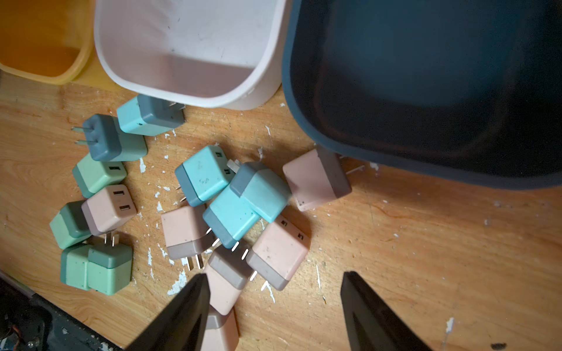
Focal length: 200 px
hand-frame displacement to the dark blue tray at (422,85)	Right 0.115 m; up 0.075 m; forward 0.105 m
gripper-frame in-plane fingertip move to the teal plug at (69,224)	Left 0.250 m; down 0.072 m
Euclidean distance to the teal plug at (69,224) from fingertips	0.286 m
